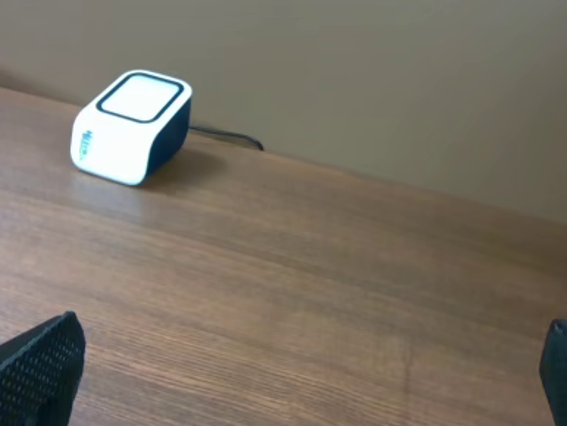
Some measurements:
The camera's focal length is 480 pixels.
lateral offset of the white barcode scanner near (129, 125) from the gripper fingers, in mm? left 189
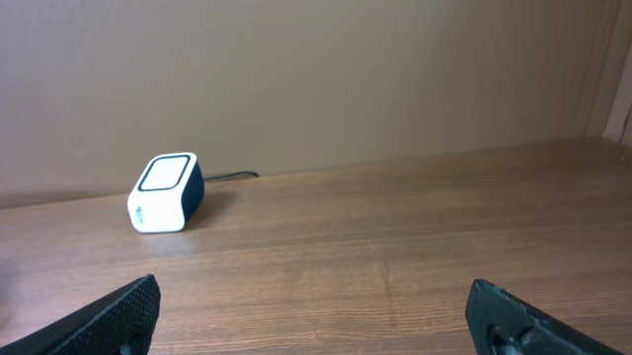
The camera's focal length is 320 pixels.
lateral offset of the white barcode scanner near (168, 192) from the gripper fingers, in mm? left 221
